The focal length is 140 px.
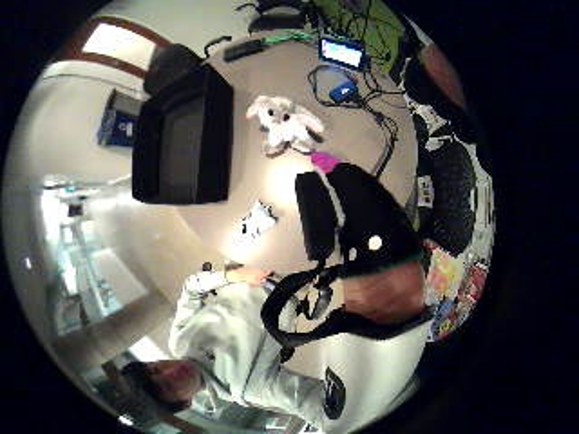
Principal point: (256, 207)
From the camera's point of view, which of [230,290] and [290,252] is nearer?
[290,252]

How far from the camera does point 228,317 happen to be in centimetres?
41.6

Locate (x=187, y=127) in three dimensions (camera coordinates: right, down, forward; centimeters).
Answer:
(-26.9, -31.2, 46.1)

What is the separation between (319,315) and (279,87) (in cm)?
77.1

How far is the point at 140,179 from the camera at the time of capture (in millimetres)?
464

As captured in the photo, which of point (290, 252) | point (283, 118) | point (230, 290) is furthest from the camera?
point (230, 290)

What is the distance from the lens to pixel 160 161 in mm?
533

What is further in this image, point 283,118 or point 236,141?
point 236,141

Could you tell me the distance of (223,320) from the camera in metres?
0.402

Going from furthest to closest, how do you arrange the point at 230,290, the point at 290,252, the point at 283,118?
the point at 230,290, the point at 290,252, the point at 283,118

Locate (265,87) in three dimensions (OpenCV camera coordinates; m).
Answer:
(0.026, -0.375, 0.350)

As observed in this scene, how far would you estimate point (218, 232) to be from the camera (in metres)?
0.445

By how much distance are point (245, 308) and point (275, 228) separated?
0.352 meters

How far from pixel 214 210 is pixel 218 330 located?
415 millimetres

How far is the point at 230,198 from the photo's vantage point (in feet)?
1.357

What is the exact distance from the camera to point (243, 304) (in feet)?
1.567

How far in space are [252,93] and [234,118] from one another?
0.343 feet

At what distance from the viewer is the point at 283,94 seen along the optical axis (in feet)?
1.106

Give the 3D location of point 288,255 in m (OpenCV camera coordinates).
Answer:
(0.091, 0.138, 0.382)

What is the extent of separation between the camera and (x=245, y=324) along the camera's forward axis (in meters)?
0.394

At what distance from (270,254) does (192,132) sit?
1.646ft

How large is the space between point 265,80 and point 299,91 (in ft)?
0.400
